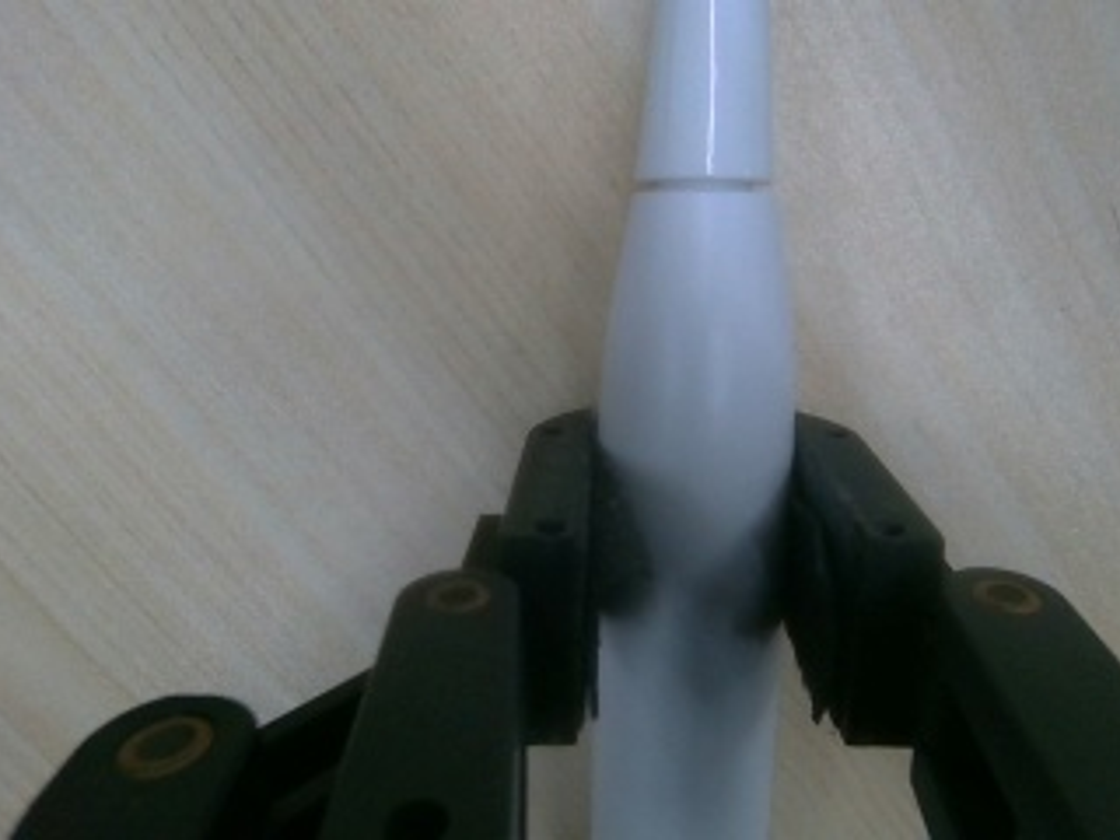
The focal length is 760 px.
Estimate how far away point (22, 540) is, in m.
0.12
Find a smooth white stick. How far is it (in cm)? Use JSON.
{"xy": [701, 365], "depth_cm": 8.2}
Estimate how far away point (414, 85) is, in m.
0.10
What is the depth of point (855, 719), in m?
0.08
